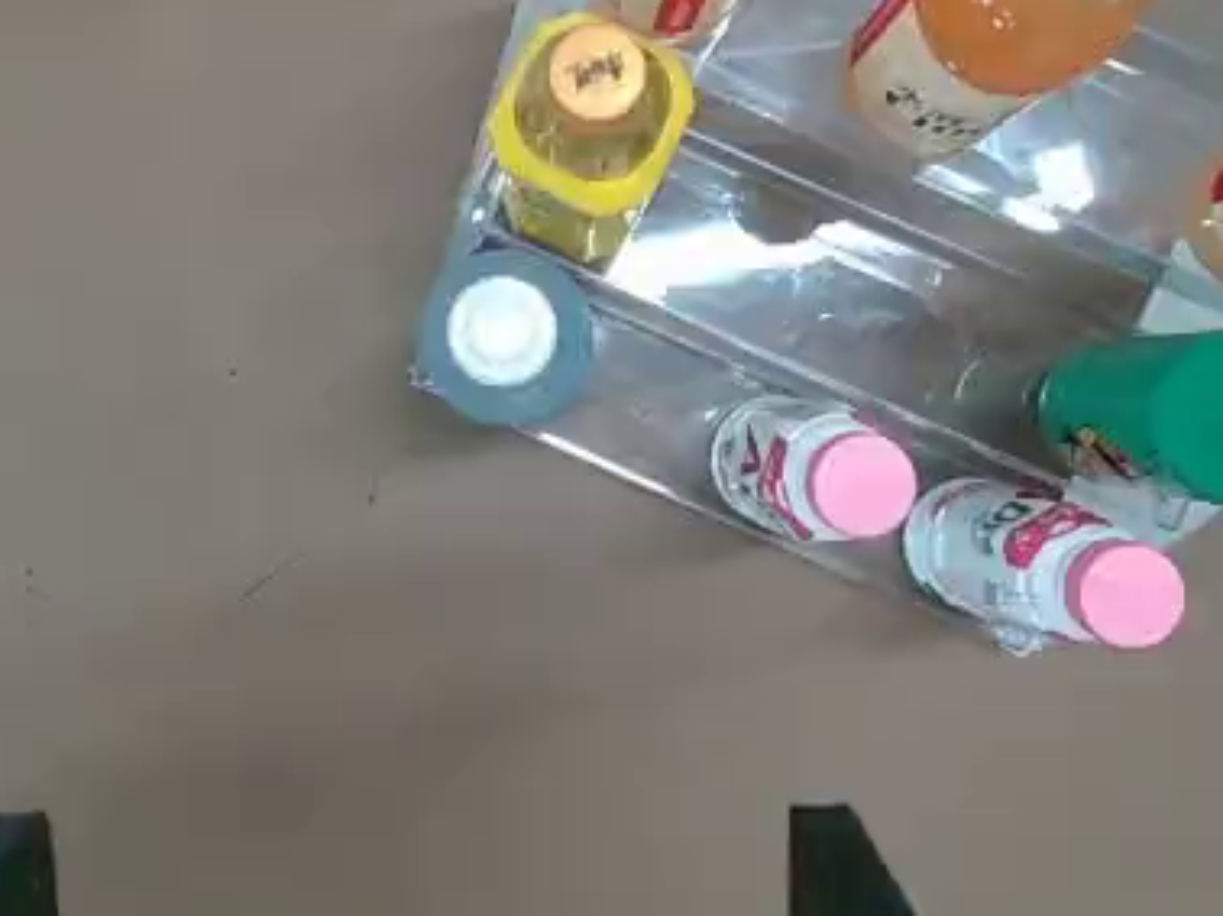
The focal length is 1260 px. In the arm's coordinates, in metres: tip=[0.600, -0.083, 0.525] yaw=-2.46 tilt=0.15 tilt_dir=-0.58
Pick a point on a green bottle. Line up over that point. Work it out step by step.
Green bottle: pixel (1221, 412)
Going straight down, the gripper lands at: (536, 508)
Error right in the image ≈ 0.246 m
Error up in the image ≈ 0.050 m
Image right, in the arm's axes = (cos(yaw), sin(yaw)) = (cos(-2.46), sin(-2.46)) = (-0.777, -0.630)
Image up, in the arm's axes = (-sin(yaw), cos(yaw)) = (0.630, -0.777)
Move = error right * image right + error up * image up = 0.246 * (-0.777, -0.630) + 0.050 * (0.630, -0.777) = (-0.160, -0.194) m
Goal = tip + move = (0.600, -0.083) + (-0.160, -0.194) = (0.440, -0.277) m
Length of the move = sqrt((-0.160)^2 + (-0.194)^2) = 0.251 m
Lined up before the move (within 0.02 m)? 0.251 >= 0.02, so no
